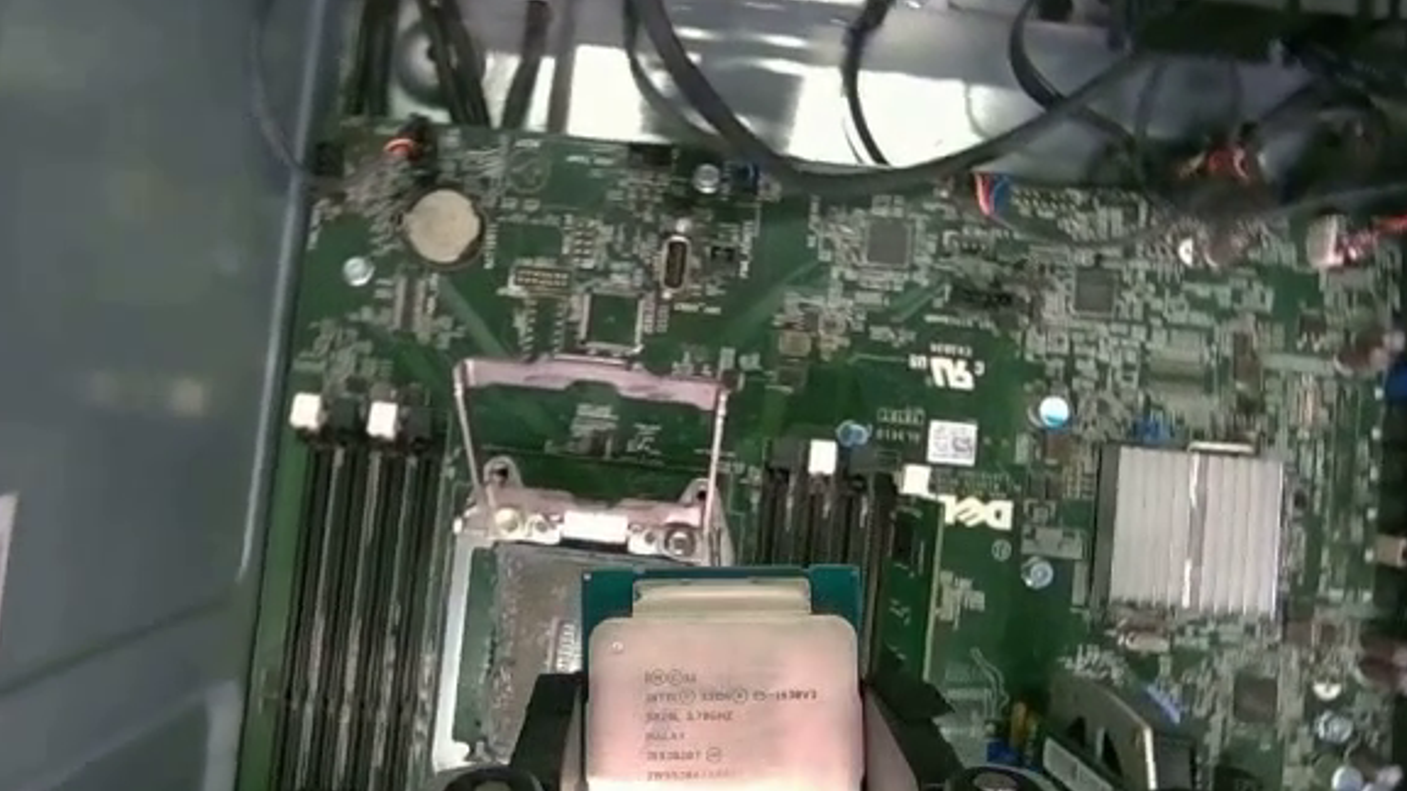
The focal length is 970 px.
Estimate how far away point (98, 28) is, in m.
0.170
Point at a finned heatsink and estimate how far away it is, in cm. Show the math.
Location: (1190, 528)
Edges: (1100, 522), (1280, 537)
Apparent size = √((1280 − 1100)² + (537 − 522)²) = 181 px
True size ≈ 4.7 cm
Distance = focal length × true size / apparent size = 970 × 4.7 / 181 = 25.2 cm
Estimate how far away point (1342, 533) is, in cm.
26.1
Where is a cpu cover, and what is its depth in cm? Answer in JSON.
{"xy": [592, 445], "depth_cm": 26.7}
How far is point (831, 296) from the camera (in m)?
0.269
